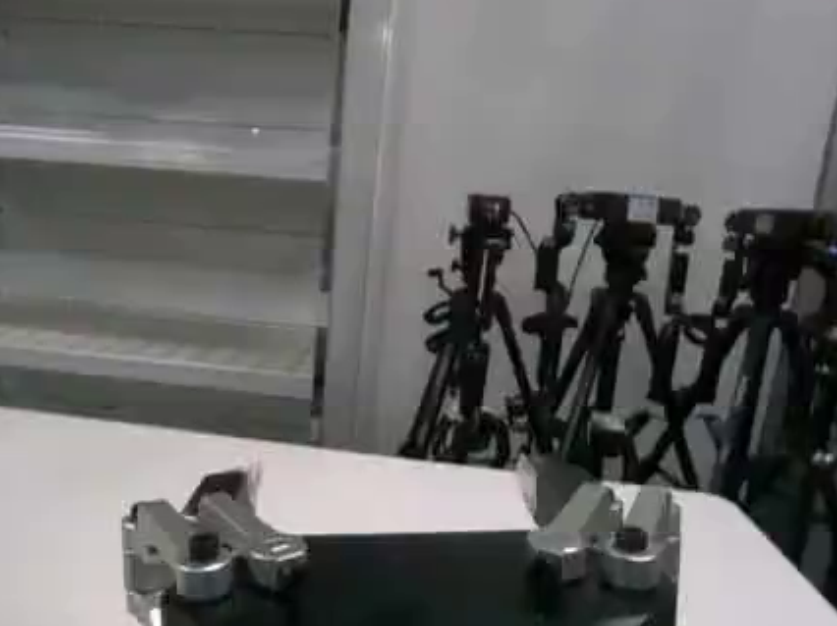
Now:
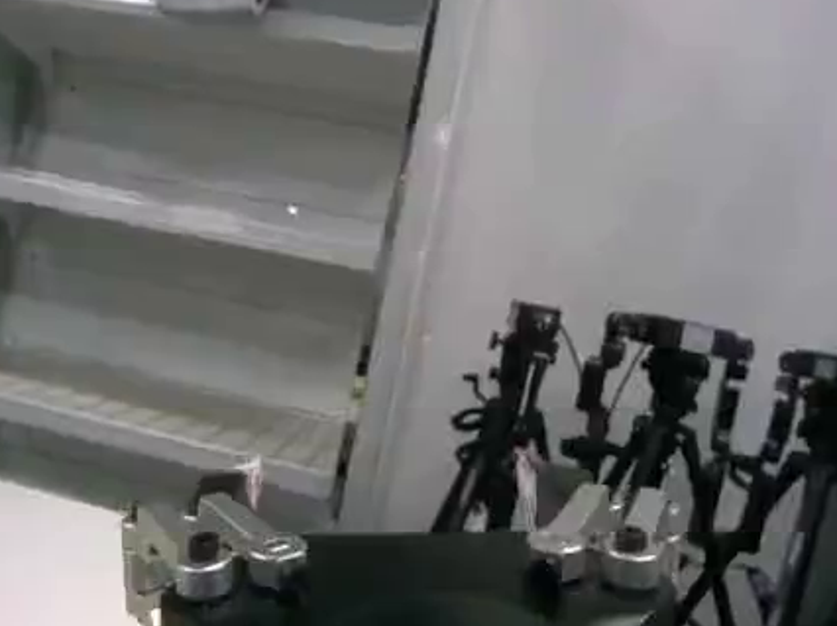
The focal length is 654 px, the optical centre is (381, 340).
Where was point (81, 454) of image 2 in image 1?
[81, 391]
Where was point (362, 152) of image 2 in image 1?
[306, 63]
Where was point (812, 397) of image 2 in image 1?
[752, 252]
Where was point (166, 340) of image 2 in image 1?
[143, 274]
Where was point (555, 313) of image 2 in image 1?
[503, 200]
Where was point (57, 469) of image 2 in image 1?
[62, 409]
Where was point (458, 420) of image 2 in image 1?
[429, 316]
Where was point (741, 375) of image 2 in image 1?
[689, 240]
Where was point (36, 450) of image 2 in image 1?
[38, 393]
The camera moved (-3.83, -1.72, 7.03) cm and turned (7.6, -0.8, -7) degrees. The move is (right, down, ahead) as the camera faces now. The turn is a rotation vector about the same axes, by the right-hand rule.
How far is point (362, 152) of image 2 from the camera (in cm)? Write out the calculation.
Same point in image 1: (306, 63)
Lens distortion: small
Without the rotation = (306, 63) rotated by (-7.6, 0.8, 7) degrees = (346, 154)
Parallax in x = 346 - 362 = -16 px
Pixels from centre = 346 - 381 = -35 px
Depth = (focal length · move right - pixels from centre · move ahead) / parallax = (654 · (-3.83) - (-35) · 7.03) / (-16) = (-2504.82 - (-246.05)) / (-16) = -2258.77 / (-16) = 141.2 cm
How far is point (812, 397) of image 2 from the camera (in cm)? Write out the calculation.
Same point in image 1: (752, 252)
Lens distortion: small
Without the rotation = (752, 252) rotated by (-7.6, 0.8, 7) degrees = (765, 385)
Parallax in x = 765 - 812 = -47 px
Pixels from centre = 765 - 381 = 384 px
Depth = (focal length · move right - pixels from centre · move ahead) / parallax = (654 · (-3.83) - 384 · 7.03) / (-47) = (-2504.82 - 2699.52) / (-47) = -5204.34 / (-47) = 110.7 cm
